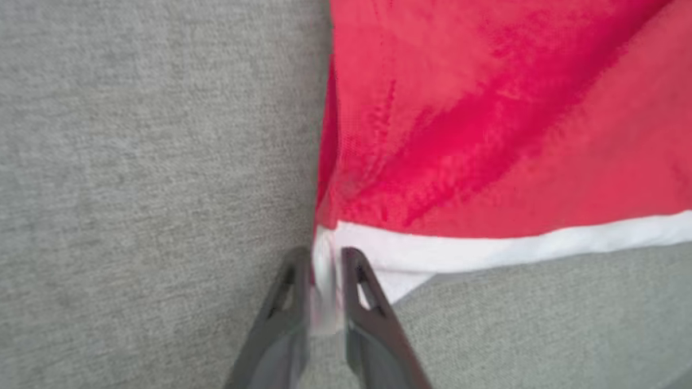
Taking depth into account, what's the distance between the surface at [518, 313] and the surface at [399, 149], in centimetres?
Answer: 7.9
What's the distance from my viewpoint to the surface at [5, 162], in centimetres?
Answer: 9.3
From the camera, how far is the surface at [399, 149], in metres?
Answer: 0.120
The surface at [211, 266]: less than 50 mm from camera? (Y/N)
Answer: N
